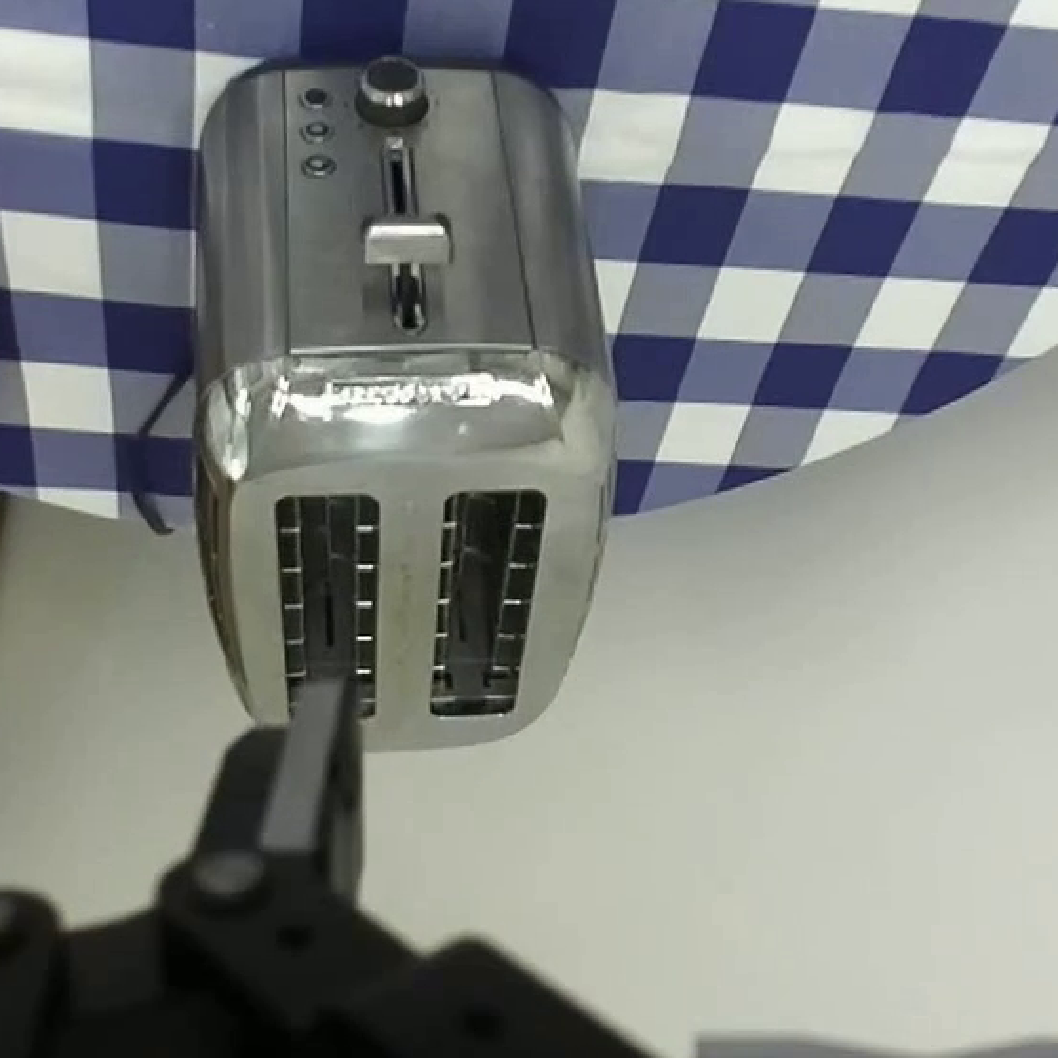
Query: Does the toaster measure less than 30 cm in width?
(a) Yes (b) No
Result: a
Query: What should the robot do to move the toaster at pixel [402, 349] to where the round knob at pixel [392, 101] is? Give the distances along the camera's left/right, up/down and forward/back.
(a) 0.6 cm to the left, 9.7 cm down and 5.1 cm forward (b) 0.6 cm to the left, 9.7 cm up and 5.1 cm forward
Result: b
